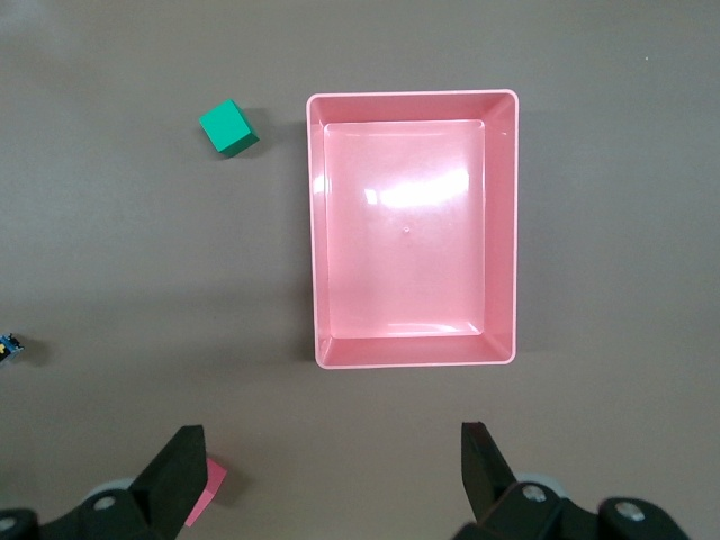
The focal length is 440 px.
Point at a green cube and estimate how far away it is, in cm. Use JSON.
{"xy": [231, 134], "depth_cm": 53.9}
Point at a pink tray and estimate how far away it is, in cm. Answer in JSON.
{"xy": [413, 169], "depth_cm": 59.4}
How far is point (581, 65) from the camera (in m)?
0.57
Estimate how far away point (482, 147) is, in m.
0.59
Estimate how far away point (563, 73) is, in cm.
57.7
